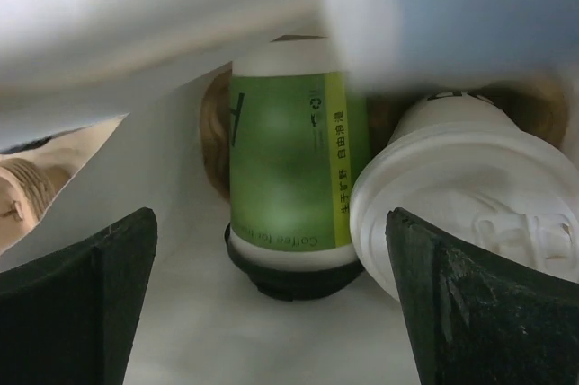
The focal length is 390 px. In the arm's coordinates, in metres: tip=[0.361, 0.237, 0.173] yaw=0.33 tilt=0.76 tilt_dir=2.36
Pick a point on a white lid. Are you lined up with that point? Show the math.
White lid: pixel (475, 210)
Where the gripper would land if it went straight down: (299, 194)
Offset right in the picture ≈ 0.072 m
Offset up in the picture ≈ 0.001 m
Picture right, in the arm's axes = (cos(yaw), sin(yaw)) = (cos(0.33), sin(0.33)) = (0.946, 0.324)
Picture up, in the arm's axes = (-sin(yaw), cos(yaw)) = (-0.324, 0.946)
Move = offset right × picture right + offset up × picture up = 0.072 × (0.946, 0.324) + 0.001 × (-0.324, 0.946) = (0.068, 0.024) m
Target = tip + move = (0.361, 0.237) + (0.068, 0.024) = (0.429, 0.261) m
Length of the move = √(0.068² + 0.024²) = 0.072 m
Lined up (within 0.02 m)? 0.072 ≥ 0.02, so no
